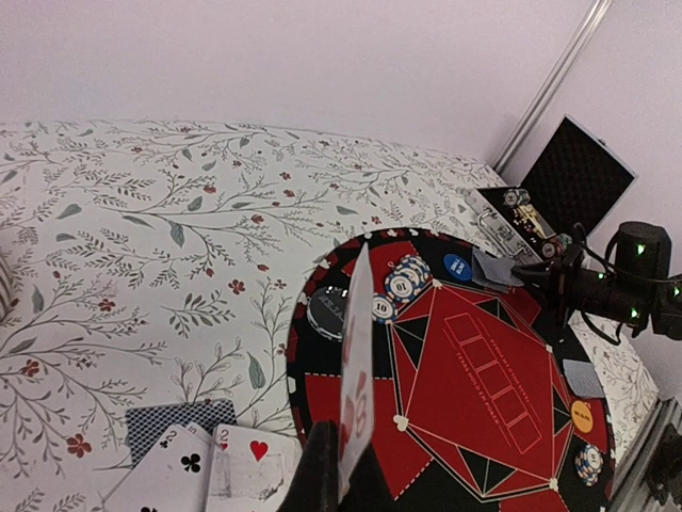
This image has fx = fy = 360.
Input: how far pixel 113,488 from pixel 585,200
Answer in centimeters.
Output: 84.9 centimeters
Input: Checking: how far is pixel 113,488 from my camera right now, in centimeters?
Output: 18.1 centimeters
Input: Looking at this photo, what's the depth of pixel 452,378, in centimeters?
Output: 35.8 centimeters
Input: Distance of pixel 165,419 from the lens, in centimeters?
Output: 23.2 centimeters
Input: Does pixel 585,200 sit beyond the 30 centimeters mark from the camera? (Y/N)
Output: Y
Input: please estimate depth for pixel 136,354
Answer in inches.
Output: 10.2 inches
